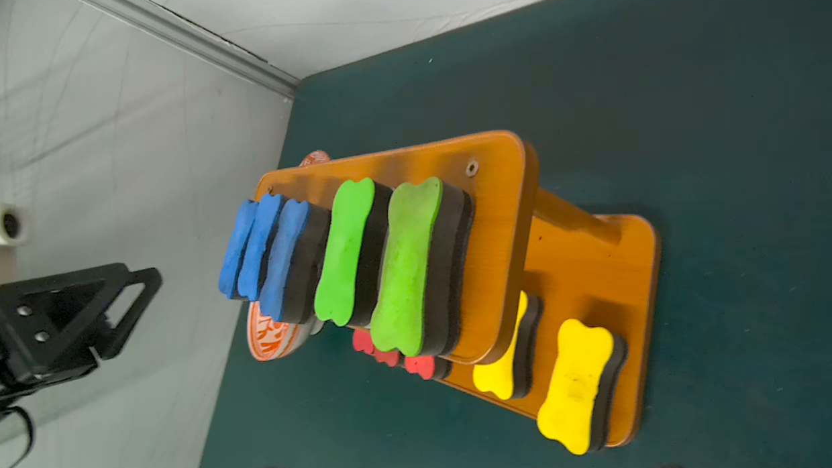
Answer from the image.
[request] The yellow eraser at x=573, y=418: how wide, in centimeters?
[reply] 3.6 cm
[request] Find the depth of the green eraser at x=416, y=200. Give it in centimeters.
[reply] 20.4 cm
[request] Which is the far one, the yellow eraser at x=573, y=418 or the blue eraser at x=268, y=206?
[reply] The blue eraser
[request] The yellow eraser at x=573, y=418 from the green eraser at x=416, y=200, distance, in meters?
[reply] 0.159 m
